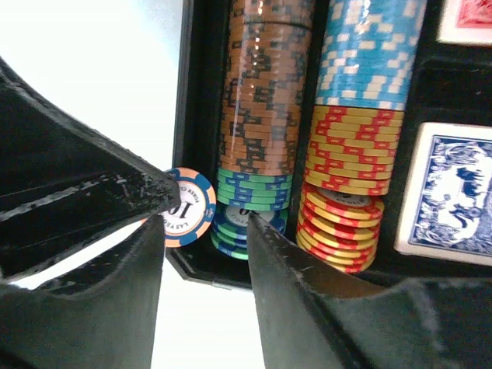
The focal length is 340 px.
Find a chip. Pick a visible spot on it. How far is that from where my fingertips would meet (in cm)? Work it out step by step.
Where the fingertips would meet: pixel (205, 222), depth: about 14.9 cm
Chip: pixel (188, 217), depth: about 16.3 cm
Forward = object depth - fingertip depth = 16.3 - 14.9 = 1.4 cm
Right of the fingertips: about -0.8 cm
Down from the fingertips: about -0.1 cm
Total distance = sqrt(forward^2 + right^2 + down^2) = sqrt(1.4^2 + (-0.8)^2 + (-0.1)^2) = 1.6 cm
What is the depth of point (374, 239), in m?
0.160
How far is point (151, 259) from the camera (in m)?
0.118
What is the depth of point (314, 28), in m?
0.159
